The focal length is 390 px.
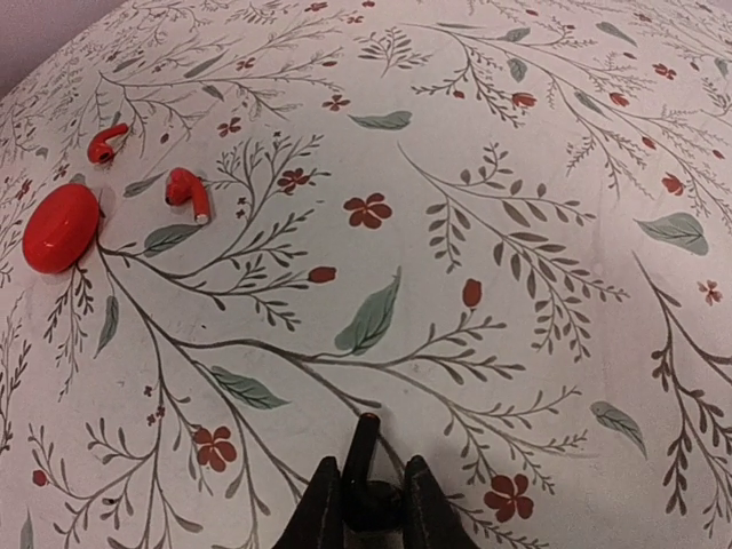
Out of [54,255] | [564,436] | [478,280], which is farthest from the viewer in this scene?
[54,255]

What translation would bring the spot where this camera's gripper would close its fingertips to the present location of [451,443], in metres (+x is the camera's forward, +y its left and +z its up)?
(0.006, -0.022, 0.005)

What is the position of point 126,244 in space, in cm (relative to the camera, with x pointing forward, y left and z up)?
(15.2, 10.8, 1.3)

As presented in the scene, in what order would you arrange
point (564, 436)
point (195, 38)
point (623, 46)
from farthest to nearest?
point (195, 38)
point (623, 46)
point (564, 436)

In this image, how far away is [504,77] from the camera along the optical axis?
0.550 ft

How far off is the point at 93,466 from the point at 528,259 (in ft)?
0.563

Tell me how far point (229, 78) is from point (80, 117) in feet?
0.462

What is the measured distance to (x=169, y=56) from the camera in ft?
0.785

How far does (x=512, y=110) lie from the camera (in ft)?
0.510

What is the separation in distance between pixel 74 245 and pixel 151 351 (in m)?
0.073

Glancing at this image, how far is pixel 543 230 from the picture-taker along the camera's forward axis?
125mm

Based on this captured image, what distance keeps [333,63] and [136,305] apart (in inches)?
6.16

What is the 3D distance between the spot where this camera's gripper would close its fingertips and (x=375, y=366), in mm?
31

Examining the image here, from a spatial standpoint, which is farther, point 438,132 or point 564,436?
point 438,132

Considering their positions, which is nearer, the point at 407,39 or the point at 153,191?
the point at 153,191

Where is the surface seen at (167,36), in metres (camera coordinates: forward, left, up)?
(0.265, 0.174, 0.205)

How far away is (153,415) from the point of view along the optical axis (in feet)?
0.372

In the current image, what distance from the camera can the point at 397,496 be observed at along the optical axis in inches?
2.83

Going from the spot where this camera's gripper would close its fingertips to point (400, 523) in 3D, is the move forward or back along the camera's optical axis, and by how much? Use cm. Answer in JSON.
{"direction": "back", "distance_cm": 3.0}

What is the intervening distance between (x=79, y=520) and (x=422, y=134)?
20.6 centimetres

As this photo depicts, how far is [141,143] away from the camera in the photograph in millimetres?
187

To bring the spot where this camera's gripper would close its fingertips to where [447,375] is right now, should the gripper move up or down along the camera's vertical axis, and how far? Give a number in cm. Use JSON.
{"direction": "up", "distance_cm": 2.3}

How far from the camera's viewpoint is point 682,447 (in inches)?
3.29

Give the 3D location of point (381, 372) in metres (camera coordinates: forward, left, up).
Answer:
(0.111, -0.004, -0.029)

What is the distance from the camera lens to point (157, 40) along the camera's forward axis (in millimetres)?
266

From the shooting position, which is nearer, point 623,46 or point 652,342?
point 652,342

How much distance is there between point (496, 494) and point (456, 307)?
0.187 feet
